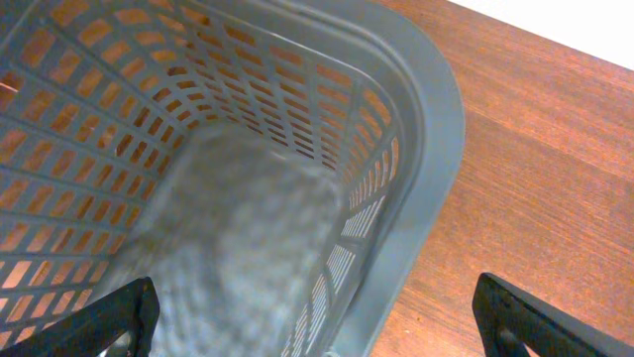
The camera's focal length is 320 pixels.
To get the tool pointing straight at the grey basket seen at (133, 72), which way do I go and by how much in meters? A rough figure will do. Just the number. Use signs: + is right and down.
[-0.18, -0.03]

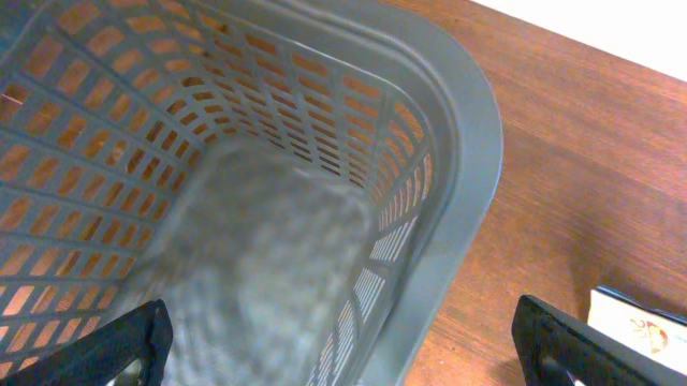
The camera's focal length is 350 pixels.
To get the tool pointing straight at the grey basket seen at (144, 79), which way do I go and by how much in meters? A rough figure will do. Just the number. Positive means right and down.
[-0.18, -0.03]

